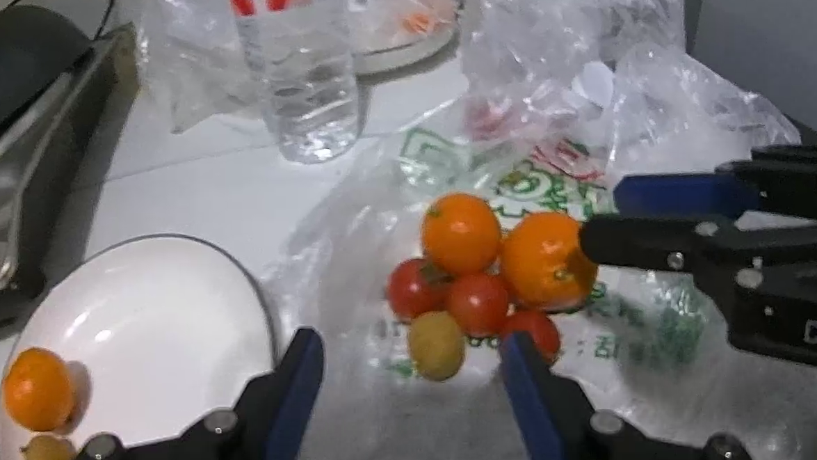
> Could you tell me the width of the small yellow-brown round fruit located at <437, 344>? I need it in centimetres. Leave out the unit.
2.3
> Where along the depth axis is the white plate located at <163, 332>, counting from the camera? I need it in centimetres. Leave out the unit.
19.3
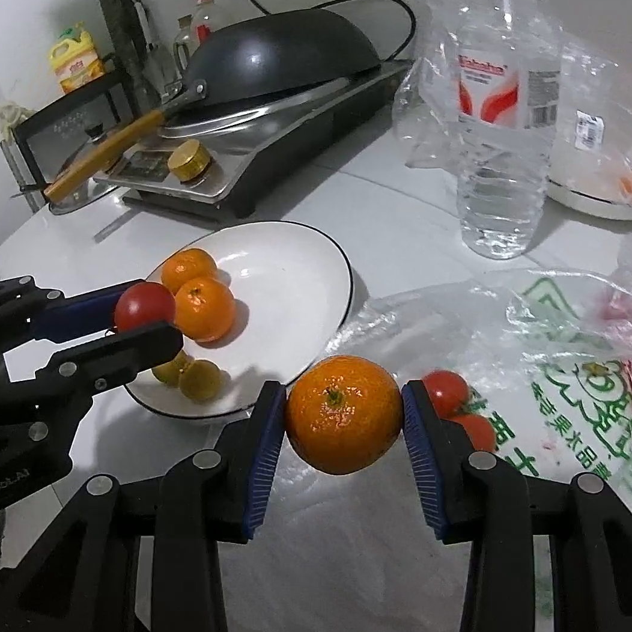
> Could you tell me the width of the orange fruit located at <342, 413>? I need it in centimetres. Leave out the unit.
3.8
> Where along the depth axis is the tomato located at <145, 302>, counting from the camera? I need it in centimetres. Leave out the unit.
13.2
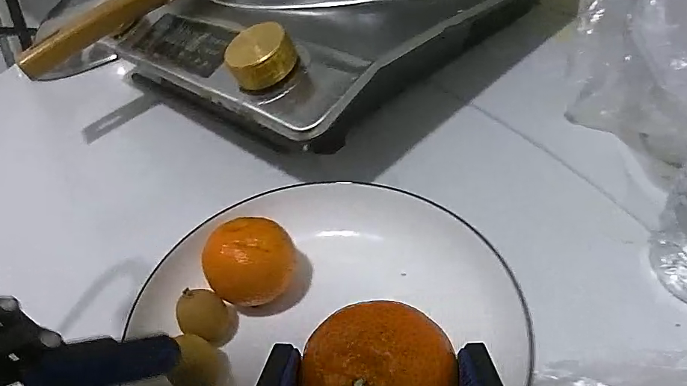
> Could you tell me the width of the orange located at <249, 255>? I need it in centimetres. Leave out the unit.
4.4
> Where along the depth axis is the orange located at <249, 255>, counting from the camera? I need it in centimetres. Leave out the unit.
19.5
